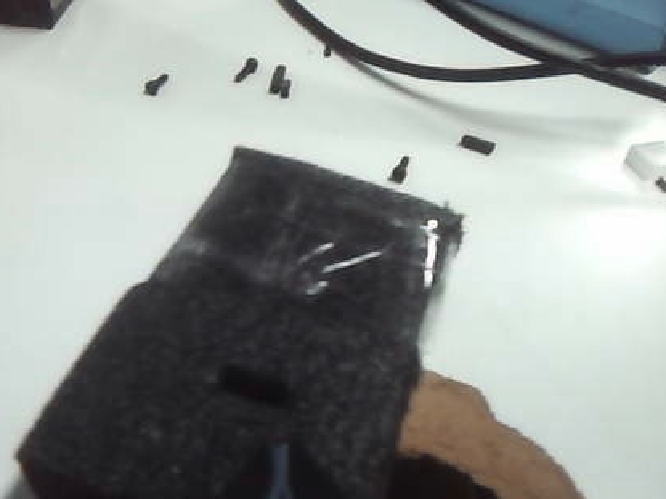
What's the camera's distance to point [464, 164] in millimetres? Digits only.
259
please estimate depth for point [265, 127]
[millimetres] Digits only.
267
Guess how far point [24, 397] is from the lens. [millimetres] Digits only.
180
